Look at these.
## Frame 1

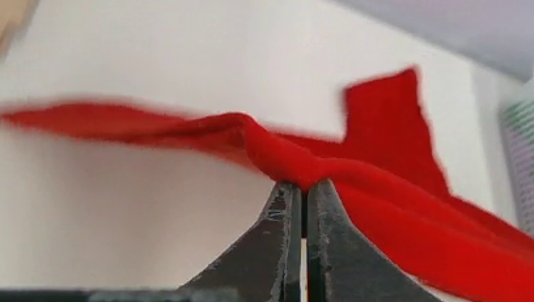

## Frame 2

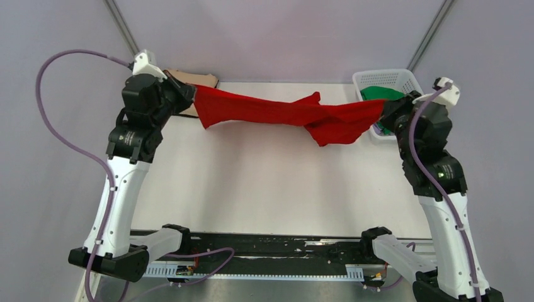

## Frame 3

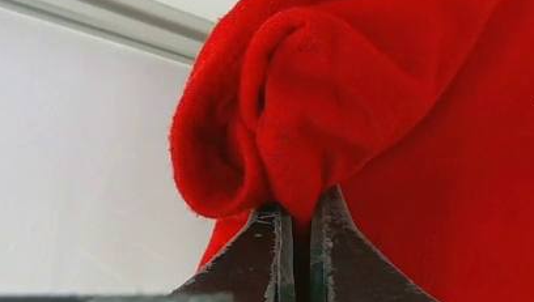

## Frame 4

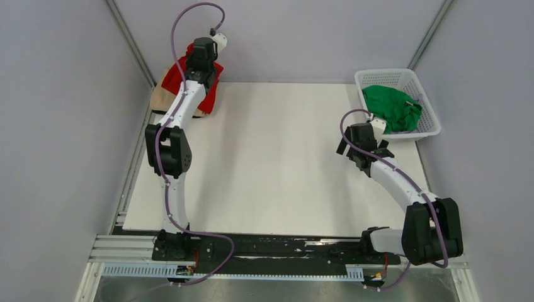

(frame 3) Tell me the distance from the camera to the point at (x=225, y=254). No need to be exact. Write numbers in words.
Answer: nine centimetres
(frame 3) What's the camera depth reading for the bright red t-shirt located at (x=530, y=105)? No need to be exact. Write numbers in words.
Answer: seventeen centimetres
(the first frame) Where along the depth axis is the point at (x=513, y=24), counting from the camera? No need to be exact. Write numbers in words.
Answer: seventy-nine centimetres
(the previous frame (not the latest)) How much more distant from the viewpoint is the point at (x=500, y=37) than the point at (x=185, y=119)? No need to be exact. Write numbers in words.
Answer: three centimetres
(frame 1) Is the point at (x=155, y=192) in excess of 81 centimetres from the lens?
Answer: no
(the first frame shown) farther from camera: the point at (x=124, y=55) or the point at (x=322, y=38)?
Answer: the point at (x=322, y=38)
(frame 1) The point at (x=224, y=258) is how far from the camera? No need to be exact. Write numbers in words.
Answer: nine centimetres
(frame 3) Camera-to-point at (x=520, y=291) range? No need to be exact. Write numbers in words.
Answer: seventeen centimetres
